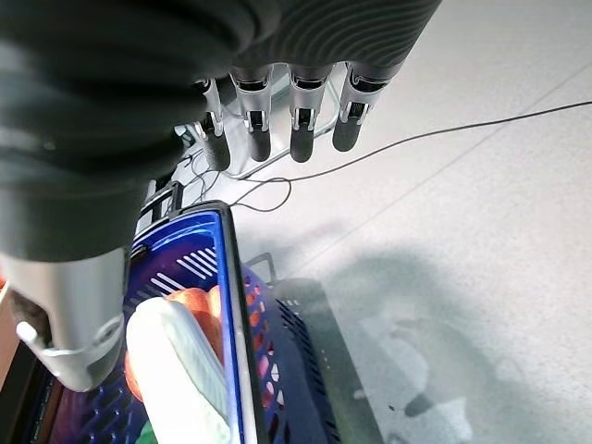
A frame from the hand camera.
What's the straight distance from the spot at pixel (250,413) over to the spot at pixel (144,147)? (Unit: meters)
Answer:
0.212
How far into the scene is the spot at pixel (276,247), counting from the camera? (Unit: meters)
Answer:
0.723
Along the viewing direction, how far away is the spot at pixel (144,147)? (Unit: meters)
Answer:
0.061
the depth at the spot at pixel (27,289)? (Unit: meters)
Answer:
0.062
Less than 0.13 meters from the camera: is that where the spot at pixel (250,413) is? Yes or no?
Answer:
no
